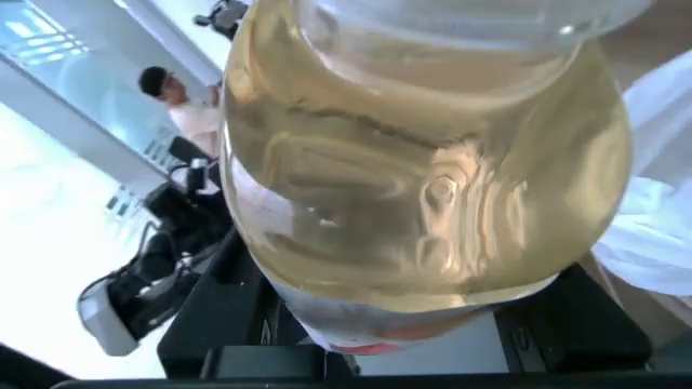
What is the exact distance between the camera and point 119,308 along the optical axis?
59.6 centimetres

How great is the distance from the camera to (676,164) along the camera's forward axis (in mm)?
391

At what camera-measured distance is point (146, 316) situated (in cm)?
59.9

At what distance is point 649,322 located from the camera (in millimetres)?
821

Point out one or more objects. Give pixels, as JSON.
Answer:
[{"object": "bottle", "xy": [433, 195]}]
